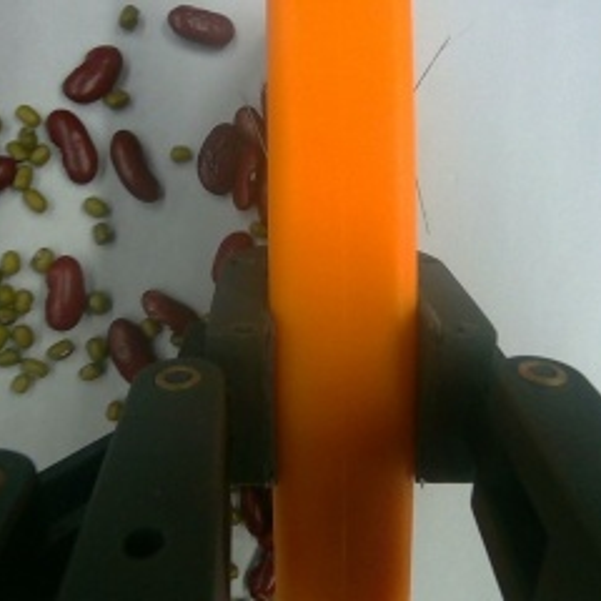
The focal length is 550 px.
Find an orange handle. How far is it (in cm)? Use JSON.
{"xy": [341, 43], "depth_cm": 6.7}
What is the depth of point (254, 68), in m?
0.140
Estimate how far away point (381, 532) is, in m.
0.070
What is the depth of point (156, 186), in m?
0.128
